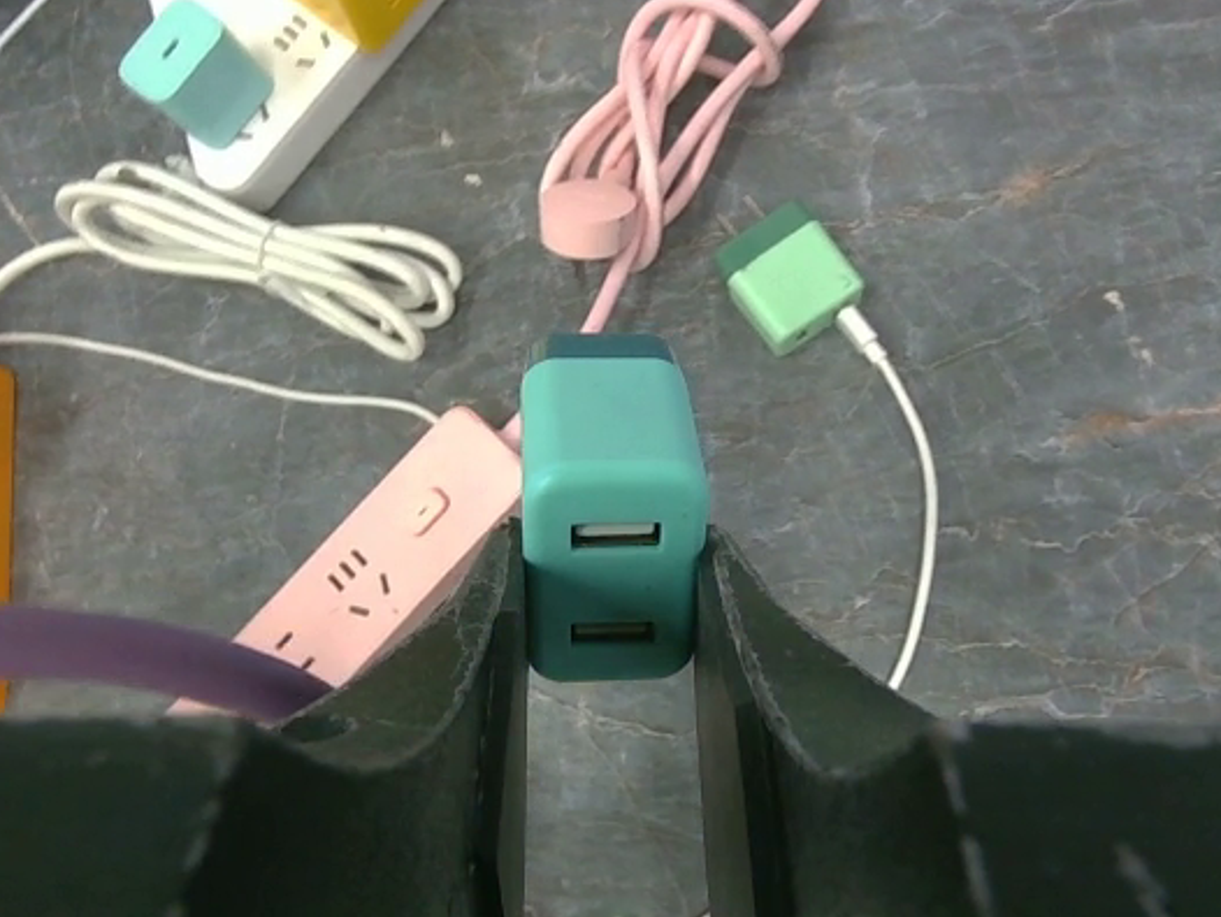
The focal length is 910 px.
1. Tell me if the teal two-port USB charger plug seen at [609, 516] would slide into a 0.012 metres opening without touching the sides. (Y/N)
N
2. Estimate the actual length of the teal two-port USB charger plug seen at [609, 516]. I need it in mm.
Around 55 millimetres, longest side.
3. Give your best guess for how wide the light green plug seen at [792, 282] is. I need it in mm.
43 millimetres or so.
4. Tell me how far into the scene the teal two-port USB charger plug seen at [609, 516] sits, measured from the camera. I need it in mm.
Somewhere near 125 millimetres.
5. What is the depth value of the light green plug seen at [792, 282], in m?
Around 0.338 metres.
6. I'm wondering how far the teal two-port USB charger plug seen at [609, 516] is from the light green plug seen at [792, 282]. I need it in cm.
Close to 23.1 centimetres.
